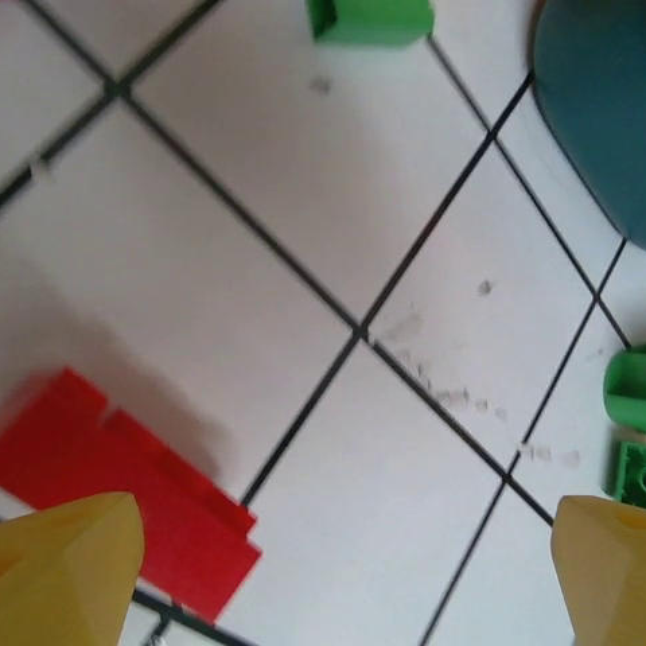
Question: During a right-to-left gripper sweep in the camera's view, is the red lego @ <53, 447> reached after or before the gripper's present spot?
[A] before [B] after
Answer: B

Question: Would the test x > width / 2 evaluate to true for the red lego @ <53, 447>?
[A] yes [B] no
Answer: B

